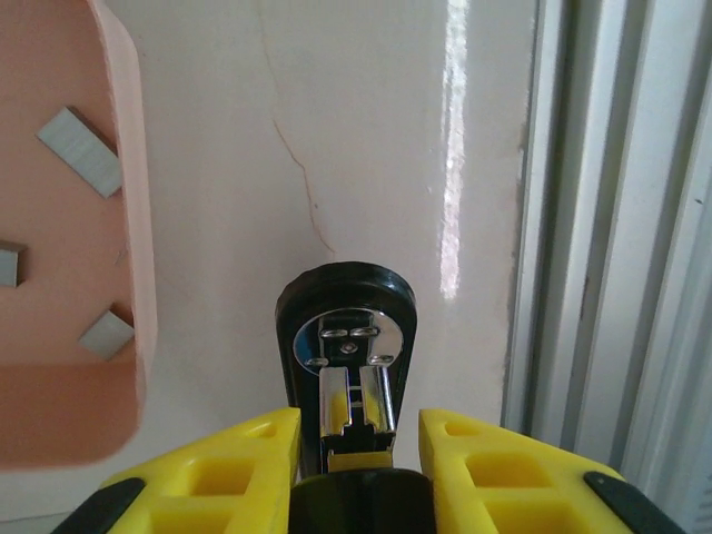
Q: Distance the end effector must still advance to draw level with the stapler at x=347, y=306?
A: 0.013 m
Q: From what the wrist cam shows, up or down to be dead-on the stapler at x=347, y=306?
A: Up
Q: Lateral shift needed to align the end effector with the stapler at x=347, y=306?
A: 0.004 m left
